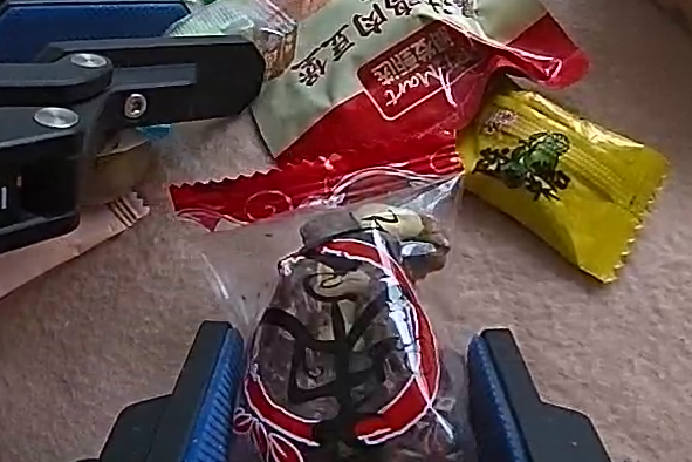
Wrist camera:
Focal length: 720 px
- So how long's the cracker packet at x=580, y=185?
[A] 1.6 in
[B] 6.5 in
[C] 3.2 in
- [A] 1.6 in
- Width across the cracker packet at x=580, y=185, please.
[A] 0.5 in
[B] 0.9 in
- [B] 0.9 in
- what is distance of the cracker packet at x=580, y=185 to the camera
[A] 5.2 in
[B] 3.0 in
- [A] 5.2 in
